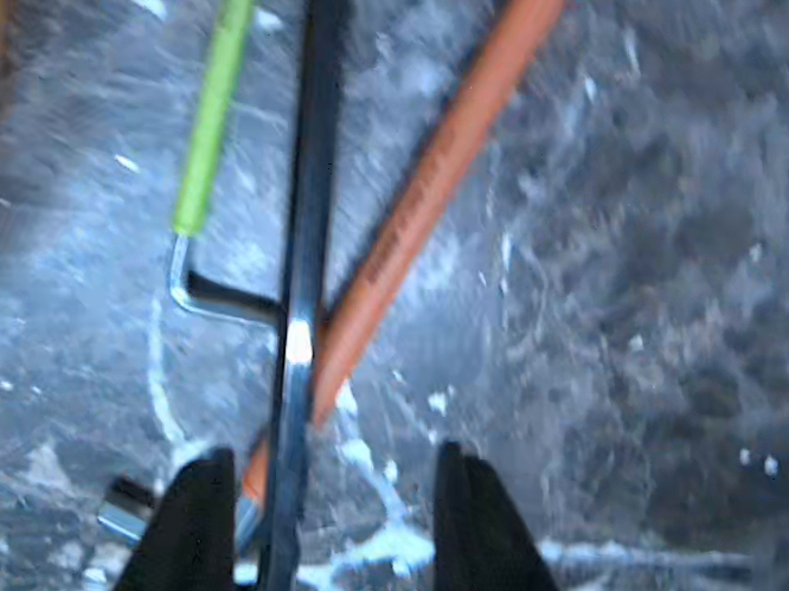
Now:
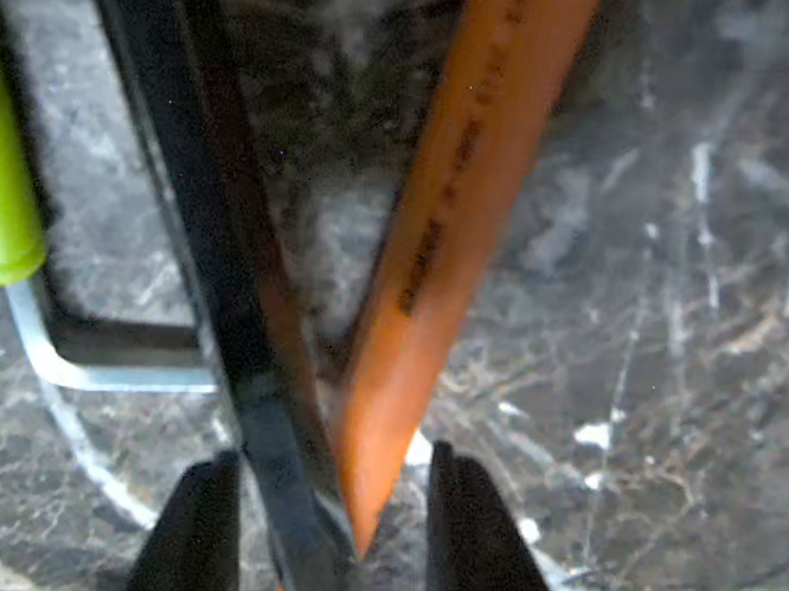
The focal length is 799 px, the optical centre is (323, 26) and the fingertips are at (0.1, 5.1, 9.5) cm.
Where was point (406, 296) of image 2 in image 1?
[366, 290]
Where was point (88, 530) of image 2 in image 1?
[128, 436]
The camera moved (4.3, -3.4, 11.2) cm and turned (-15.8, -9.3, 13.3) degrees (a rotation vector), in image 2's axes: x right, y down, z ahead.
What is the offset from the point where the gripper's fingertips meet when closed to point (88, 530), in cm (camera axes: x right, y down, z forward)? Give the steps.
Same point in image 1: (128, 436)
Lens distortion: small
Corrected for the turn = (128, 436) rotated by (15.8, 9.3, -13.3) degrees = (337, 199)
Shift in y = 199 - 530 = -331 px
Pixels from centre = 199 - 26 = 173 px
Depth = (focal length * move down - pixels from centre * move ahead) / shift = (799 * (-3.4) - 173 * 11.2) / (-331) = (-2716.6 - 1937.6) / (-331) = -4654.2 / (-331) = 14.1 cm
Right of the camera ≈ -4.2 cm
Down from the camera ≈ 8.3 cm
Offset = (right, down, depth) - fingertips = (-4.2, 8.3, 14.1) - (0.1, 5.1, 9.5) = (-4.3, 3.2, 4.6) cm
Would the fingertips close on that exact spot? no
